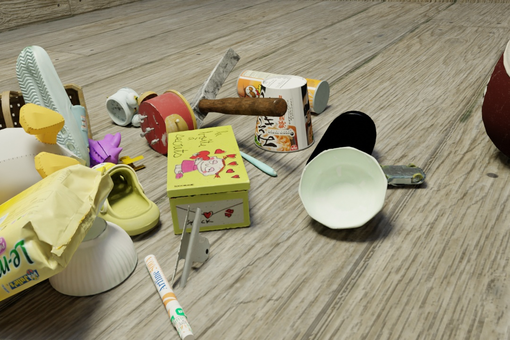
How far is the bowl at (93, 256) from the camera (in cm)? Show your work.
Opposite edges: (119, 226), (66, 295)
Real span across the view ≈ 11.4 cm
Span in pixels = √((119 − 66)² + (295 − 226)²) = 87 px
Focal length ≈ 430 px
Distance = focal length × real span / span in pixels = 430 × 11.4 / 87 = 56.3 cm
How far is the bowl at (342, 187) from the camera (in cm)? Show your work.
Opposite edges: (298, 187), (387, 187)
Real span across the view ≈ 12.7 cm
Span in pixels = 387 − 298 = 89 px
Distance = focal length × real span / span in pixels = 430 × 12.7 / 89 = 61.4 cm
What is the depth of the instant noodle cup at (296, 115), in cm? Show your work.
Opposite edges: (284, 75), (284, 152)
Real span across the view ≈ 15.2 cm
Span in pixels = 152 − 75 = 77 px
Distance = focal length × real span / span in pixels = 430 × 15.2 / 77 = 84.9 cm
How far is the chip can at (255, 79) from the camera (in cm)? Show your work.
Opposite edges: (237, 85), (328, 98)
Real span across the view ≈ 22.3 cm
Span in pixels = √((328 − 237)² + (98 − 85)²) = 92 px
Distance = focal length × real span / span in pixels = 430 × 22.3 / 92 = 104.2 cm
